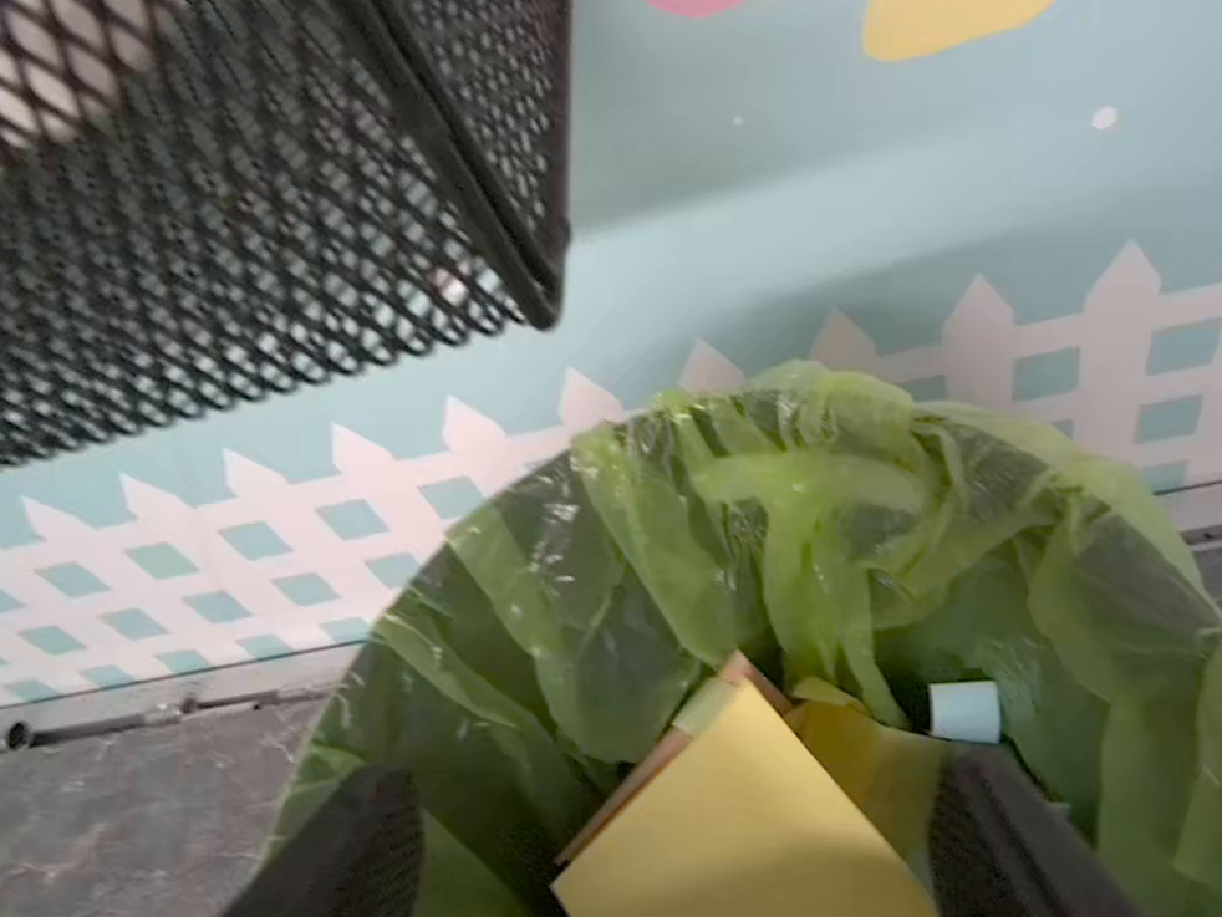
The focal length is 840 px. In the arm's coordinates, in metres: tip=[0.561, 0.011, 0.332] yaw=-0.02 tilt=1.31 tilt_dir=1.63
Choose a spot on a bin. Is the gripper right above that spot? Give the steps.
Bin: at (858, 418)
Spot straight below the gripper: below the picture
Error right in the picture: about 0.030 m
Error up in the picture: about 0.107 m
Picture right, in the arm's axes = (cos(yaw), sin(yaw)) = (cos(-0.02), sin(-0.02)) = (1.000, -0.020)
Picture up, in the arm's axes = (-sin(yaw), cos(yaw)) = (0.020, 1.000)
Move = error right * picture right + error up * picture up = 0.030 * (1.000, -0.020) + 0.107 * (0.020, 1.000) = (0.032, 0.106) m
New position = tip + move = (0.561, 0.011) + (0.032, 0.106) = (0.593, 0.117) m
Length of the move = sqrt(0.032^2 + 0.106^2) = 0.111 m
Lined up (within 0.02 m)? 0.111 >= 0.02, so no
